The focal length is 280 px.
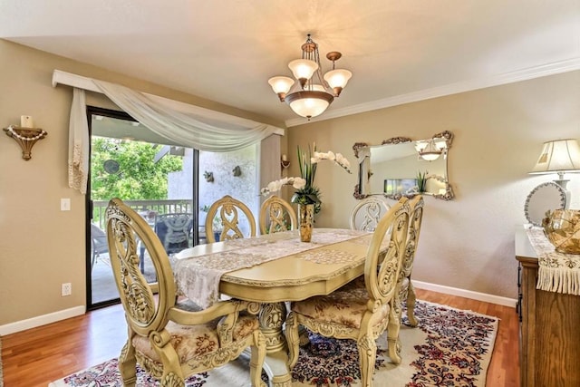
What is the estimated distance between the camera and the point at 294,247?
1.98 m

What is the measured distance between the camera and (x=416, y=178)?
3494 millimetres

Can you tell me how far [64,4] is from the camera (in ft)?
6.10

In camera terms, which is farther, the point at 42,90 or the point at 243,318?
the point at 42,90

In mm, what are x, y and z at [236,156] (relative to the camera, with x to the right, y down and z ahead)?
(-825, -568, 4352)

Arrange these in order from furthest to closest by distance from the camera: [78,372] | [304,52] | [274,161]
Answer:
[274,161]
[304,52]
[78,372]

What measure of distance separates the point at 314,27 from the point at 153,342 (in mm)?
2176

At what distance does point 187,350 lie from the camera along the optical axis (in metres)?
1.22

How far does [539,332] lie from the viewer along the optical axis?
1331 millimetres

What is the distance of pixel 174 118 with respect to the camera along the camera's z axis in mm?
3186

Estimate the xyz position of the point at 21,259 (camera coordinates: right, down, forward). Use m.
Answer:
(-2.27, 0.56, 2.41)

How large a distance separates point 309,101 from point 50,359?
258 centimetres

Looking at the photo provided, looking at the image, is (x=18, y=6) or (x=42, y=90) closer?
(x=18, y=6)

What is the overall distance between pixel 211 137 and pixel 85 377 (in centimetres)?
257

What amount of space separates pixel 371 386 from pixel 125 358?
1.23 metres

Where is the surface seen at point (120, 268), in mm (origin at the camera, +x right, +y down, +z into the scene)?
(-782, 346, 1310)

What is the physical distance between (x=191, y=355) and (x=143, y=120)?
2.49m

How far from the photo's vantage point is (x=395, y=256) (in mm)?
1609

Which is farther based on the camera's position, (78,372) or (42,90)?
(42,90)

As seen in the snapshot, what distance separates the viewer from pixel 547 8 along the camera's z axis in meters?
1.89

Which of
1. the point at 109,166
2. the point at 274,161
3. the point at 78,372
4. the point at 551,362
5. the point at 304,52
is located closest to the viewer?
the point at 551,362

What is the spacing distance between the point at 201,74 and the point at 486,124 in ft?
10.1

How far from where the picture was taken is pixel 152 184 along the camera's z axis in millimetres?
3369
